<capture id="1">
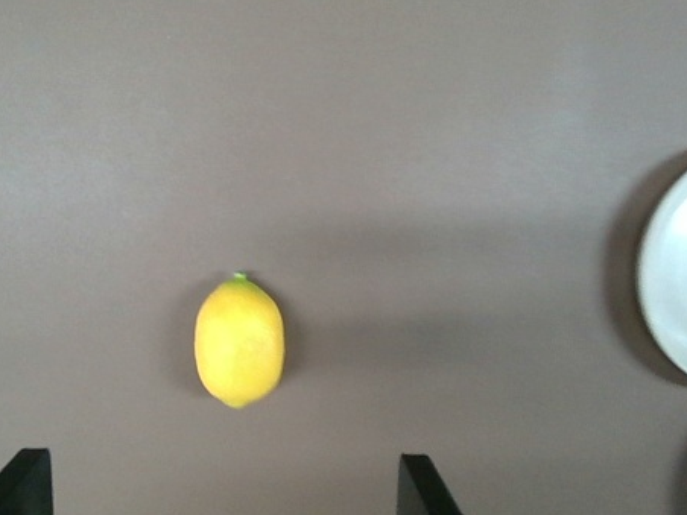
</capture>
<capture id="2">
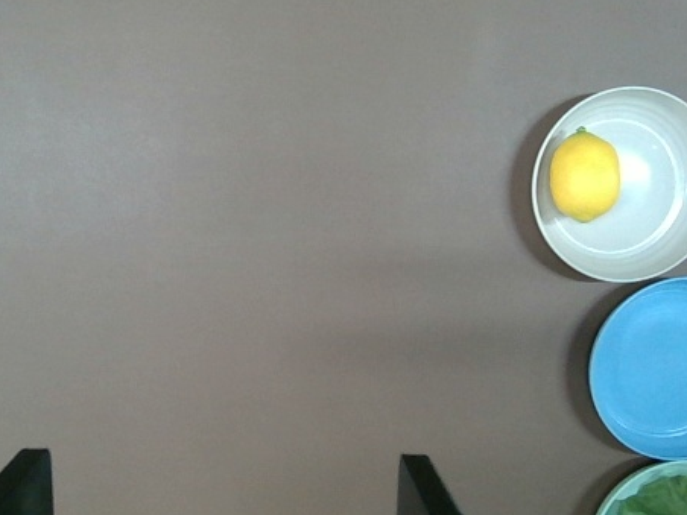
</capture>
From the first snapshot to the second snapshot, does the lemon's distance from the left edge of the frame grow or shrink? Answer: grow
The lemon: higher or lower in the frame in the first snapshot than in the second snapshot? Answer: lower
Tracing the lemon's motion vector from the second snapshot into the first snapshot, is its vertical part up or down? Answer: down
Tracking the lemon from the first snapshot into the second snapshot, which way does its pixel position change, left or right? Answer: right
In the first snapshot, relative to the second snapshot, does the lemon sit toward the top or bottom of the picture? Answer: bottom
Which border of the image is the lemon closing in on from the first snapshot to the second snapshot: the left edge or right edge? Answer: right edge
